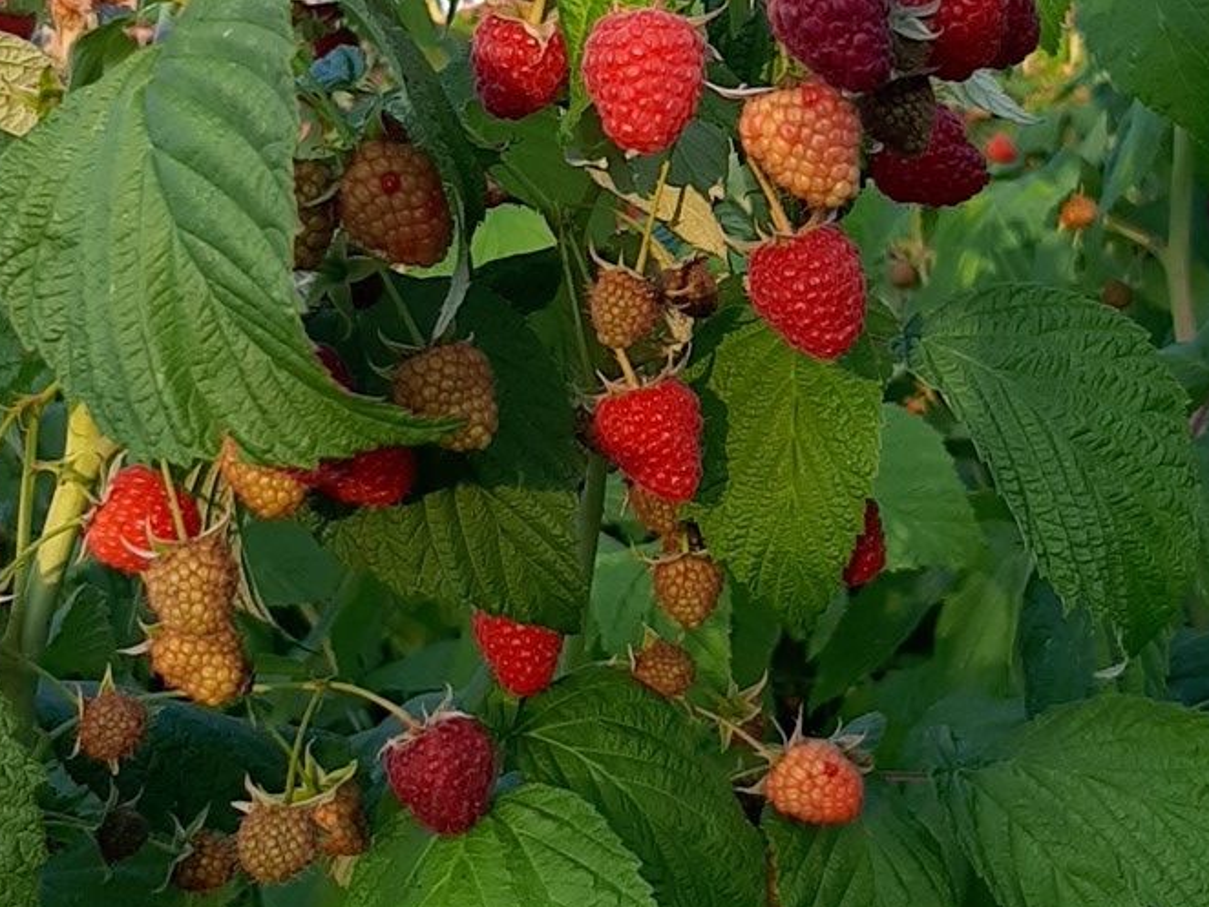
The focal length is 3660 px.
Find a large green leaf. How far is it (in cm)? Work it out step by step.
Location: (179, 241)
Opposite edges: (179, 11), (194, 458)
Span in pixels = √((194 - 179)² + (458 - 11)²) = 447 px
Physical span ≈ 6.3 cm
Depth = focal length · physical span / span in pixels = 3660 · 6.3 / 447 = 51.6 cm
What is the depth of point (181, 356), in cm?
51.2
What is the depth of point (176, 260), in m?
0.509
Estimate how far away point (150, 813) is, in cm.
69.5
